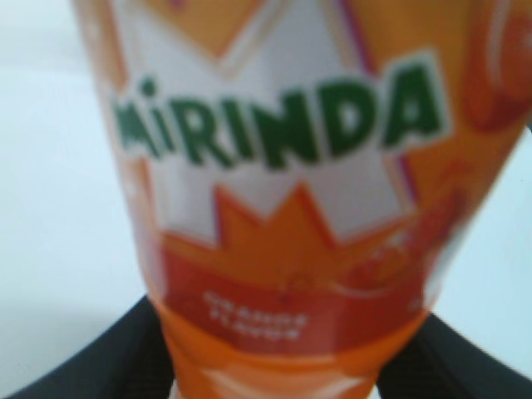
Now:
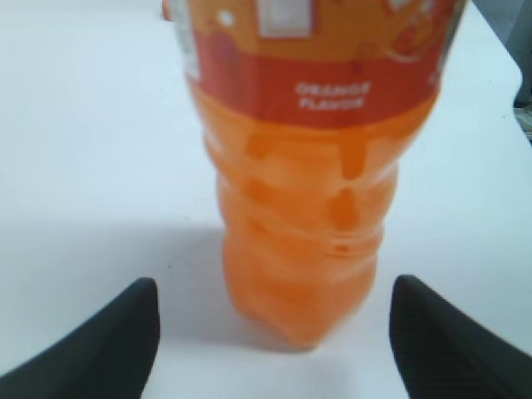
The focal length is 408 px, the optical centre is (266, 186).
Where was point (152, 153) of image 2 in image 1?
[116, 236]
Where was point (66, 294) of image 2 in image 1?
out of view
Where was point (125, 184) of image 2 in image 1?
[77, 275]
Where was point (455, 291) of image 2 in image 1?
out of view
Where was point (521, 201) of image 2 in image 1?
out of view
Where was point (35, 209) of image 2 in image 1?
out of view
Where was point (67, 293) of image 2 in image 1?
out of view
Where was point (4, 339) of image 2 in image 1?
out of view
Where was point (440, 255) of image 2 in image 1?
out of view
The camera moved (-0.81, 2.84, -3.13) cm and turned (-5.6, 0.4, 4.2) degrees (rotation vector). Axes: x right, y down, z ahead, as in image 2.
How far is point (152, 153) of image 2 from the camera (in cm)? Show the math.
In image 1: (116, 236)
Lens distortion: small
Corrected for the turn = (116, 236) rotated by (5.6, -0.4, -4.2) degrees = (117, 207)
Parallax in y = 207 − 153 = 54 px
Pixels from centre = 207 − 186 = 21 px
Depth = (focal length × move down − pixels from centre × move ahead) ÷ parallax = (408 × 2.84 − 21 × (-3.13)) ÷ 54 = (1158.72 − (-65.73)) ÷ 54 = 1224.45 ÷ 54 = 22.7 cm
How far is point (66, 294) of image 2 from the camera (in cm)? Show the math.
In image 1: out of view, so can't triangulate
Estimated depth ≈ 17.3 cm
